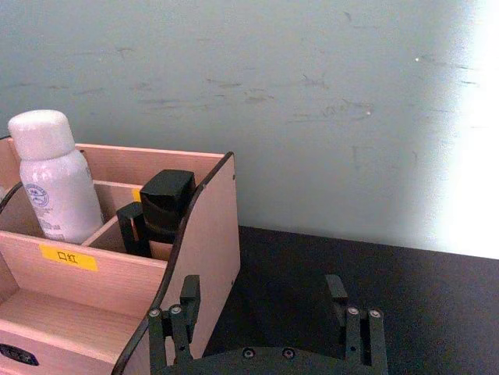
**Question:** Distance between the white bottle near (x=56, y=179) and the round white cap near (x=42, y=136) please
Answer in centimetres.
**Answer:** roughly 3 centimetres

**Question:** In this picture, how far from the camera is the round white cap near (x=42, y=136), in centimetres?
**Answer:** roughly 20 centimetres

